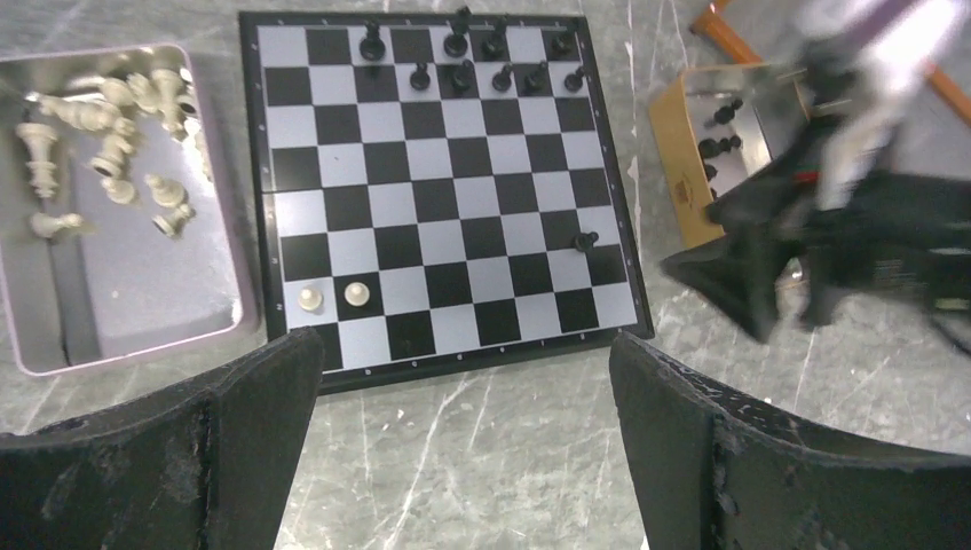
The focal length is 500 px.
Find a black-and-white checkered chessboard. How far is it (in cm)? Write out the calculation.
Position in the image: (433, 188)
Opposite edges: (258, 203), (619, 172)
Apparent size = sqrt((619 - 258)^2 + (203 - 172)^2) = 362 px
Physical size: about 27.8 cm
Distance from the camera = focal length * physical size / apparent size = 500 * 27.8 / 362 = 38.4 cm
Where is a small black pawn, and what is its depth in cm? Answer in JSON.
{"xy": [504, 77], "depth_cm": 39.1}
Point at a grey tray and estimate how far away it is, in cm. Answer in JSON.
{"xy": [123, 295], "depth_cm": 32.2}
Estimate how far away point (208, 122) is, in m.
0.332
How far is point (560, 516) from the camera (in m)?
0.362
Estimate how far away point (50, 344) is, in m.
0.297
